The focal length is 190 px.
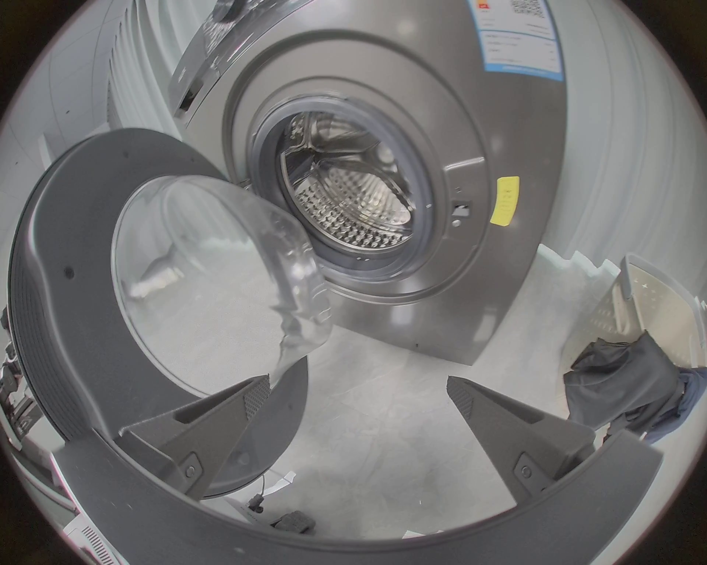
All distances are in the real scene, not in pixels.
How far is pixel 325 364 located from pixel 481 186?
2.052ft

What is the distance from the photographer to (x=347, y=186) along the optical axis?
0.565 m

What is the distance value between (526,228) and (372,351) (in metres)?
0.536

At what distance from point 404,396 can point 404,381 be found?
0.139ft

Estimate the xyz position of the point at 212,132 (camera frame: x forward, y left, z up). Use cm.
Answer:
(23.8, 25.3, 27.0)

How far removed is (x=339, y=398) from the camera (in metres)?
0.517

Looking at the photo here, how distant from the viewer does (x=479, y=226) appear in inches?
7.32

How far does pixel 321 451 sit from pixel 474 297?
0.544 m

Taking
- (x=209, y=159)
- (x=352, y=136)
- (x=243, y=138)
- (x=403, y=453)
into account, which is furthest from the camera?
(x=352, y=136)

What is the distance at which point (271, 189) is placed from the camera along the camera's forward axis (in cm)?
32.8

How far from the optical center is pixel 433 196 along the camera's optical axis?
19.3 centimetres

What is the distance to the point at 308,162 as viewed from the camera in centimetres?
52.1

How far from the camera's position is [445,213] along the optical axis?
0.660 feet

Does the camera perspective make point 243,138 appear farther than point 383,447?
No

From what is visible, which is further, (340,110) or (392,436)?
(392,436)

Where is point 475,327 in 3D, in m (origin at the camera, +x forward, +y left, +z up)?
(0.311, -0.224, -0.082)

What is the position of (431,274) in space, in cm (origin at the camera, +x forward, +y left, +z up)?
(27.8, -11.7, 1.2)

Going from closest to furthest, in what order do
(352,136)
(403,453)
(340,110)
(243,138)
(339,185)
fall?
(340,110) → (243,138) → (403,453) → (352,136) → (339,185)

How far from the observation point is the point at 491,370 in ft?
1.443

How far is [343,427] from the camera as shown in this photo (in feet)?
1.496

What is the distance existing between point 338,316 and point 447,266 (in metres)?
0.389

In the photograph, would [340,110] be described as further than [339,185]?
No

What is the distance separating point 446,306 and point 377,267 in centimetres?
14.6
